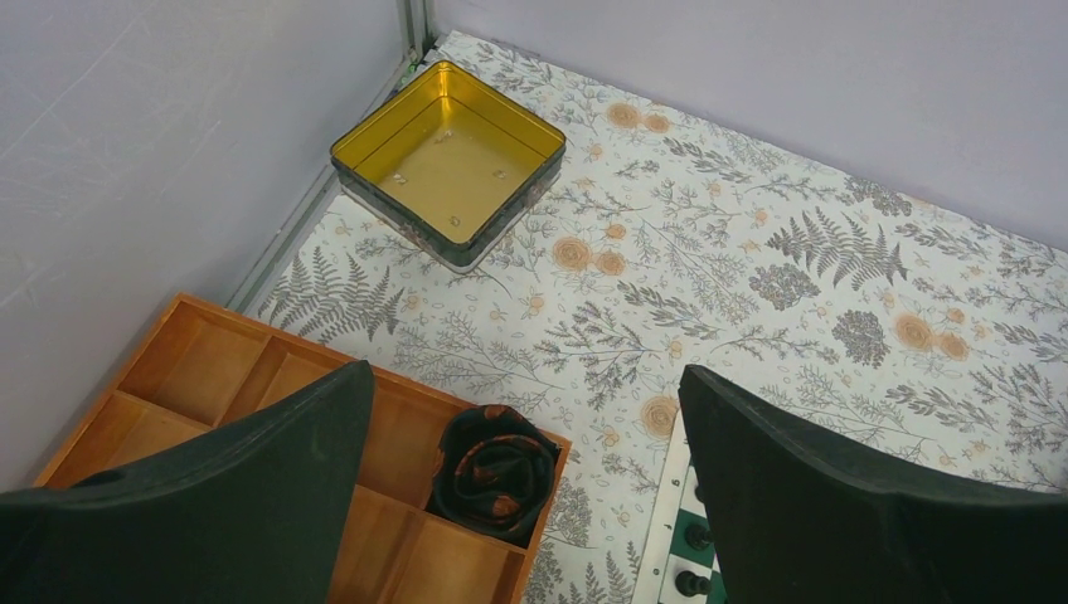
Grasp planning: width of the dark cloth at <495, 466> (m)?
Approx. 0.086m
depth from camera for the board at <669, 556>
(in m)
Approx. 0.435m
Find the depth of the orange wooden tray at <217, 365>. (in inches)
Approx. 18.1in
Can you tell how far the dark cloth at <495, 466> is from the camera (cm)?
Approx. 40.2cm
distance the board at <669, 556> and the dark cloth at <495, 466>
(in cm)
Approx. 16.5cm
